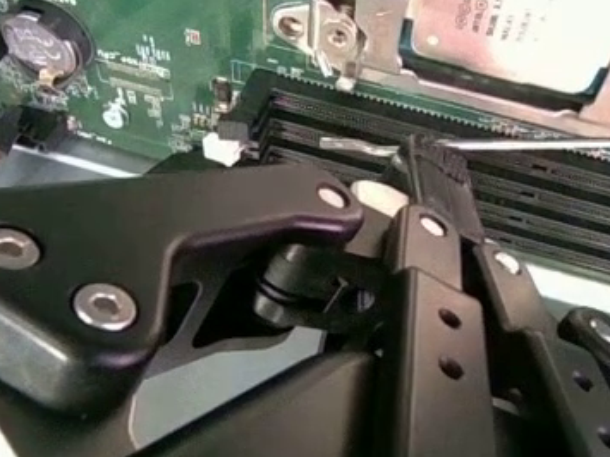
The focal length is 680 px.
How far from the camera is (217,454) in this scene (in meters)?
0.068

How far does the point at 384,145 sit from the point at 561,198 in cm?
4.7

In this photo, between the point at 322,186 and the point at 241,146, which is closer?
the point at 322,186

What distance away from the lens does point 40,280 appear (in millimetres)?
75

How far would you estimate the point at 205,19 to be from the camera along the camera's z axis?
0.537 ft

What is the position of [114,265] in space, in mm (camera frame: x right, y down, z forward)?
(-22, 4, 81)

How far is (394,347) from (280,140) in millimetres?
100

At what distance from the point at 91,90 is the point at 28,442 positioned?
0.145 m

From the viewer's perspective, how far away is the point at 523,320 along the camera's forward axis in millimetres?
112

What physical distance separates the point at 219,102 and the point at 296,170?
0.247ft

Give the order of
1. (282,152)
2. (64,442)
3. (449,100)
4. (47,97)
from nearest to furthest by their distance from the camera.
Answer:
(64,442) < (449,100) < (282,152) < (47,97)

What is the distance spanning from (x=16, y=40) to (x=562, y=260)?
0.157 meters

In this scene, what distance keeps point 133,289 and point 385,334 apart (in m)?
0.034

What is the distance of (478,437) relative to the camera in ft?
0.245

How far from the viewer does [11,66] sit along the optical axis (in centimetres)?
20.1

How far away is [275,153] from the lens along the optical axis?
0.182 metres

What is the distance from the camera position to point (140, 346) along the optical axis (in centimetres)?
7.3

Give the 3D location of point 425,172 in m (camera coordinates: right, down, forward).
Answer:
(0.025, -0.011, 0.138)

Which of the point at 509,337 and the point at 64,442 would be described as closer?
the point at 64,442

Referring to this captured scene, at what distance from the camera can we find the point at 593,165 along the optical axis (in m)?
0.158

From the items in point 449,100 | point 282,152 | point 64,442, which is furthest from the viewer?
point 282,152

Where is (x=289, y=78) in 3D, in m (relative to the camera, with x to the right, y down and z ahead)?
(-0.004, -0.037, 0.169)
